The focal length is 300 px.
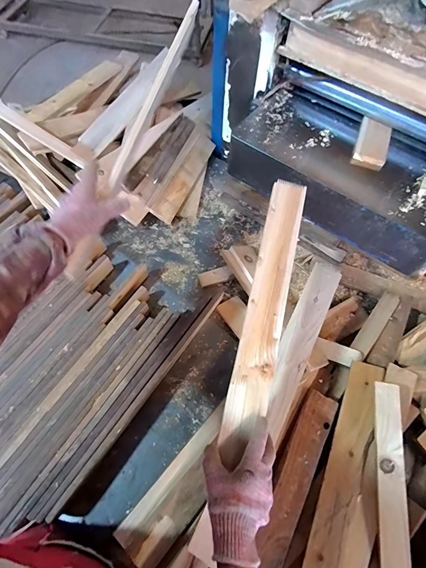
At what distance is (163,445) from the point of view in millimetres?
650

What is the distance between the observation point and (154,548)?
51.7cm

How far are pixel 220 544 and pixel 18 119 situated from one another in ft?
3.55

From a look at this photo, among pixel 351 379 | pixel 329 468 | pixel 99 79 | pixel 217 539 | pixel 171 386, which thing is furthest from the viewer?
pixel 99 79

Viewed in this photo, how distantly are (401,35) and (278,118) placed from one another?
10.53 inches

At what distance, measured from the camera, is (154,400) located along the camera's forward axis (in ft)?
2.26

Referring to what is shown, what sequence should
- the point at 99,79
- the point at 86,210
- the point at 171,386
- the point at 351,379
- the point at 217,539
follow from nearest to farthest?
the point at 217,539
the point at 86,210
the point at 351,379
the point at 171,386
the point at 99,79

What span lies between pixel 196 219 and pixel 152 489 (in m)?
0.69

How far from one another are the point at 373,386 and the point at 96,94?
1.22 m

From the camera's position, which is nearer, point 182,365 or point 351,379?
point 351,379

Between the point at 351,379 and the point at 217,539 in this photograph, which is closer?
the point at 217,539

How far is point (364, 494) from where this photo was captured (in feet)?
1.69

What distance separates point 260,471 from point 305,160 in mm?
623

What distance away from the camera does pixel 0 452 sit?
0.58m

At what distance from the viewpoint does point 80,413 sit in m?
0.61

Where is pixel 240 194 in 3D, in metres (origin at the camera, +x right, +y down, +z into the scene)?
(0.087, -0.283, 0.947)

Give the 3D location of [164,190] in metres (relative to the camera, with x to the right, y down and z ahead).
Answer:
(-0.147, -0.281, 0.905)

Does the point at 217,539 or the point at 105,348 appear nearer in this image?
the point at 217,539

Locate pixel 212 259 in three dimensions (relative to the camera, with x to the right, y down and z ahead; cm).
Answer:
(-0.1, -6.9, 85.2)

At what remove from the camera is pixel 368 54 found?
0.58 metres

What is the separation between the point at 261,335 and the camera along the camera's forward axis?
20.63 inches

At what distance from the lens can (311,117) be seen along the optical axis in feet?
2.44

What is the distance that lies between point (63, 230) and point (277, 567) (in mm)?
626
